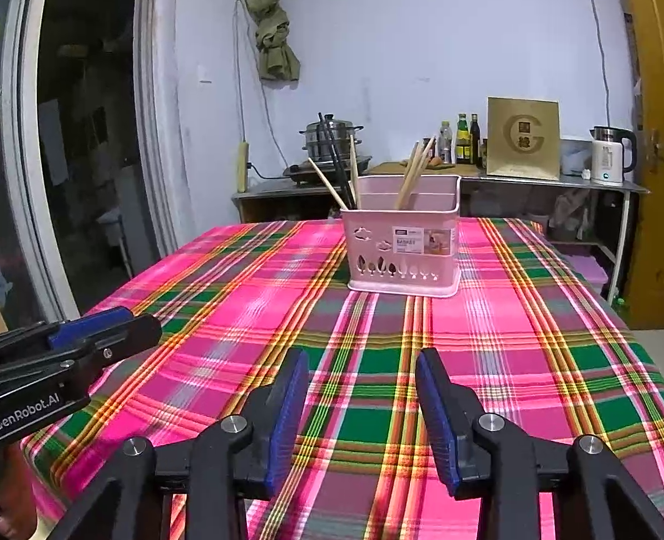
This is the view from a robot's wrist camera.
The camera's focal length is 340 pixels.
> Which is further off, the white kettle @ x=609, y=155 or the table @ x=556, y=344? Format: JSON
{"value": "white kettle"}
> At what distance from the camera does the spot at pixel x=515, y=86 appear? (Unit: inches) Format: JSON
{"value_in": 52.6}
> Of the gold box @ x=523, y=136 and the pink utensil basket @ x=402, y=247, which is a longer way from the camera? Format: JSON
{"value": "gold box"}
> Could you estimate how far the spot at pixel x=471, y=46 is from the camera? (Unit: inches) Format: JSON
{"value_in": 52.6}
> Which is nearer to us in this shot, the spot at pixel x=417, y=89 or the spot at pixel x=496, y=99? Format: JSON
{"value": "spot at pixel x=496, y=99"}
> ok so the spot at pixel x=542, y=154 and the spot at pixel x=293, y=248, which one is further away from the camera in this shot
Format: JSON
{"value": "spot at pixel x=542, y=154"}
